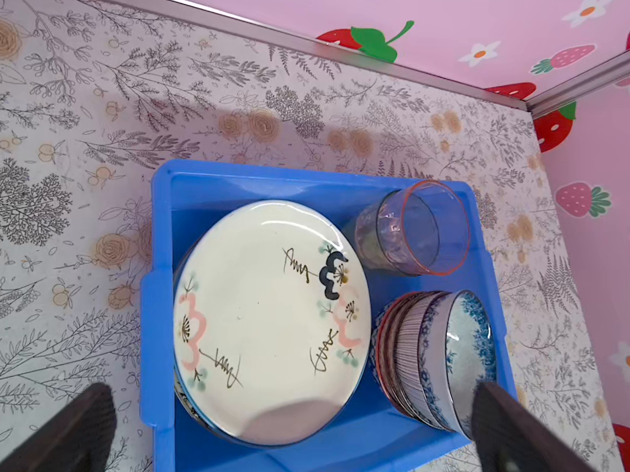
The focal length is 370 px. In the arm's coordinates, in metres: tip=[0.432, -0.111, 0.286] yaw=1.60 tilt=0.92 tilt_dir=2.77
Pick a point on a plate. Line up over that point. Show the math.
Plate: at (273, 300)
Where the gripper would land: (166, 365)
Error right in the image: about 0.104 m
Error up in the image: about 0.047 m
Image right, in the arm's axes = (cos(yaw), sin(yaw)) = (cos(1.60), sin(1.60)) = (-0.029, 1.000)
Image up, in the arm's axes = (-sin(yaw), cos(yaw)) = (-1.000, -0.029)
Move = error right * image right + error up * image up = 0.104 * (-0.029, 1.000) + 0.047 * (-1.000, -0.029) = (-0.050, 0.103) m
Goal = tip + move = (0.432, -0.111) + (-0.050, 0.103) = (0.382, -0.008) m
Distance to move = sqrt((-0.050)^2 + 0.103^2) = 0.114 m
Lined up already (within 0.02 m)? 0.114 >= 0.02, so no
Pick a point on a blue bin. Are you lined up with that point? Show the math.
Blue bin: at (372, 444)
Where the gripper would land: (166, 365)
Error right in the image: about 0.195 m
Error up in the image: about -0.071 m
Image right, in the arm's axes = (cos(yaw), sin(yaw)) = (cos(1.60), sin(1.60)) = (-0.029, 1.000)
Image up, in the arm's axes = (-sin(yaw), cos(yaw)) = (-1.000, -0.029)
Move = error right * image right + error up * image up = 0.195 * (-0.029, 1.000) + (-0.071) * (-1.000, -0.029) = (0.065, 0.197) m
Goal = tip + move = (0.432, -0.111) + (0.065, 0.197) = (0.497, 0.086) m
Distance to move = sqrt(0.065^2 + 0.197^2) = 0.207 m
Lined up (within 0.02 m)? 0.207 >= 0.02, so no
